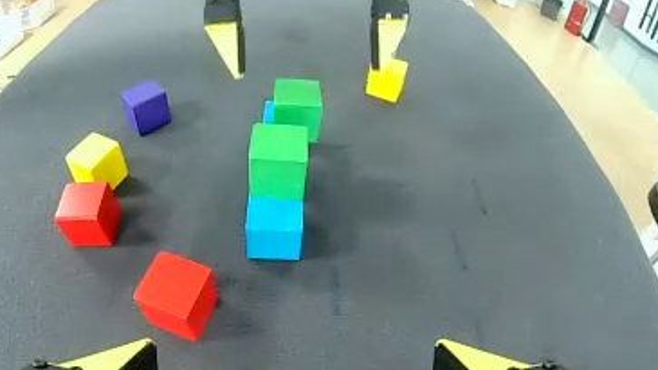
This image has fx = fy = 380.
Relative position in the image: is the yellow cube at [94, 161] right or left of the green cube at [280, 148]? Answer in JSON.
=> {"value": "left"}
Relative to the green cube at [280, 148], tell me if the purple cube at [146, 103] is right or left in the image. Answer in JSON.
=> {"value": "left"}
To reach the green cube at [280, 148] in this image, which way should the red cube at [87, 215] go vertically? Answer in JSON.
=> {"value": "up"}
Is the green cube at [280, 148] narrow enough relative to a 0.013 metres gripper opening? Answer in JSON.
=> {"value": false}
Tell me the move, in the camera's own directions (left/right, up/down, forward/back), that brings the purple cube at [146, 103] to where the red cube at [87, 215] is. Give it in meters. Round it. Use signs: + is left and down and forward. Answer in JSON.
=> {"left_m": 0.00, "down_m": 0.09, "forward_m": -0.08}
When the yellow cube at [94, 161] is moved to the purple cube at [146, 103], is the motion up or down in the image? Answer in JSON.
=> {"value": "up"}
